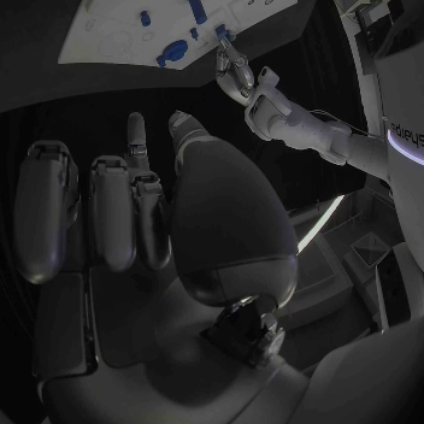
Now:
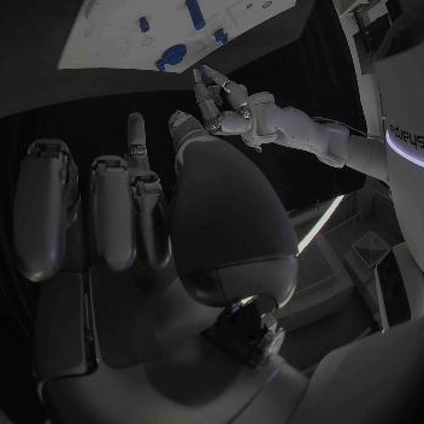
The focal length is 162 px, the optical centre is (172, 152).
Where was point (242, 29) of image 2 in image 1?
[244, 25]
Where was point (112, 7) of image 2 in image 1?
[113, 1]
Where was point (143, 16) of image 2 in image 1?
[145, 10]
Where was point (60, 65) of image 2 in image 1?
[61, 60]
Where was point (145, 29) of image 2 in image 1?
[146, 23]
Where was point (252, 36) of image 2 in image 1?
[254, 33]
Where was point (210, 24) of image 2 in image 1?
[211, 20]
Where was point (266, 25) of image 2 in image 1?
[268, 23]
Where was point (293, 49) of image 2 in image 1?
[294, 48]
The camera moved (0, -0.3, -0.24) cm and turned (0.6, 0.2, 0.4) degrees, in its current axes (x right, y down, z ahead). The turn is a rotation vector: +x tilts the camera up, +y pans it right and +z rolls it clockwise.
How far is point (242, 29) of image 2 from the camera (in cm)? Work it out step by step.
In image 1: (244, 25)
Lens distortion: too large to triangulate
Estimated depth ≈ 34.4 cm
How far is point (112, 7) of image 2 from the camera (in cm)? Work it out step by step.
In image 1: (113, 1)
Lens distortion: too large to triangulate
Estimated depth ≈ 15.0 cm
